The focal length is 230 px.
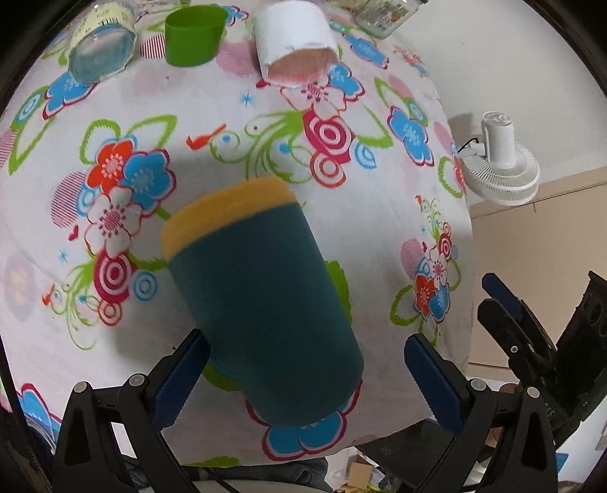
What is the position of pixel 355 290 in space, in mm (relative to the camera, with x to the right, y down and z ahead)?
(35, 19, 165)

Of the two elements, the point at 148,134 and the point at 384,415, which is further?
the point at 384,415

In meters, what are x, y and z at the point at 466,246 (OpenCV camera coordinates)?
(0.206, -0.023, 0.248)

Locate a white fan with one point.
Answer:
(501, 159)

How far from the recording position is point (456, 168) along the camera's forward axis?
26.9 centimetres

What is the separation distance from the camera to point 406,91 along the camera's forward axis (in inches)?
9.67

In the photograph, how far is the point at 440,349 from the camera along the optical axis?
20.5 cm

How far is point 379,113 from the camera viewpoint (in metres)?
0.206

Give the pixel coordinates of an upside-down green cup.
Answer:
[194, 33]

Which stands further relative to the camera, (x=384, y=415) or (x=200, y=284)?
(x=384, y=415)

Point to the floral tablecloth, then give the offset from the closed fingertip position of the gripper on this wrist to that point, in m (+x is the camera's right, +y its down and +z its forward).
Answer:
(266,152), offset (-0.027, -0.112, 0.016)

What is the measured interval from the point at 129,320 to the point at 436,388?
0.156m

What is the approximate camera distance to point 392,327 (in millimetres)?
177

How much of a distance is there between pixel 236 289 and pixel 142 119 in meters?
0.145

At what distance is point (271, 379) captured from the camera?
90mm

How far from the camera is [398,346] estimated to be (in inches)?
7.04

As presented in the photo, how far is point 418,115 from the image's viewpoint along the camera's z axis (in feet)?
0.806

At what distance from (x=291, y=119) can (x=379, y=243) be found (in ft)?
0.398

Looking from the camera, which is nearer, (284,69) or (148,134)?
(148,134)

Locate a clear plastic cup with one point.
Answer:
(102,49)

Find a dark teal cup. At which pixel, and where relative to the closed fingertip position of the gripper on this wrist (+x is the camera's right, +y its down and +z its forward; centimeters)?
(261,303), offset (-1.6, -2.0, -4.6)

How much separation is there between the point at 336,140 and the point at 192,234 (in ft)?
0.487

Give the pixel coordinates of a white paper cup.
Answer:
[296,42]
